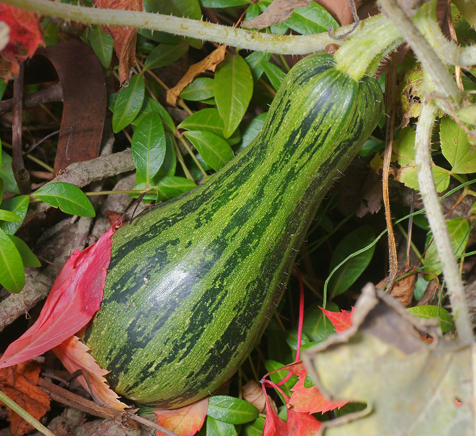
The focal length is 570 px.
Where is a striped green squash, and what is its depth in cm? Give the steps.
Location: (226, 245)
Opposite edges: (119, 393), (350, 78)
Apparent span = √((350 − 119)² + (393 − 78)²) = 391 px
Physical span ≈ 19.3 cm
Depth = focal length × physical span / apparent span = 570 × 19.3 / 391 = 28.1 cm
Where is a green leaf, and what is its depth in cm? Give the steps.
Location: (233, 90)
Opposite edges: (230, 135), (235, 54)
Apparent span = √((235 − 230)² + (135 − 54)²) = 81 px
Physical span ≈ 4.6 cm
Depth = focal length × physical span / apparent span = 570 × 4.6 / 81 = 32.4 cm
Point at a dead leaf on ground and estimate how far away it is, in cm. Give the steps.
Location: (195, 72)
Opposite edges: (167, 99), (225, 46)
Apparent span = √((225 − 167)² + (99 − 46)²) = 79 px
Physical span ≈ 4.6 cm
Depth = focal length × physical span / apparent span = 570 × 4.6 / 79 = 33.2 cm
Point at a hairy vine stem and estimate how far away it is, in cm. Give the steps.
Location: (440, 222)
Opposite edges: (424, 104), (465, 342)
Apparent span = √((465 − 424)² + (342 − 104)²) = 242 px
Physical span ≈ 10.2 cm
Depth = focal length × physical span / apparent span = 570 × 10.2 / 242 = 24.0 cm
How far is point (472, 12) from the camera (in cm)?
28.1
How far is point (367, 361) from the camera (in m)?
0.200
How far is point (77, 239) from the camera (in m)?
0.330
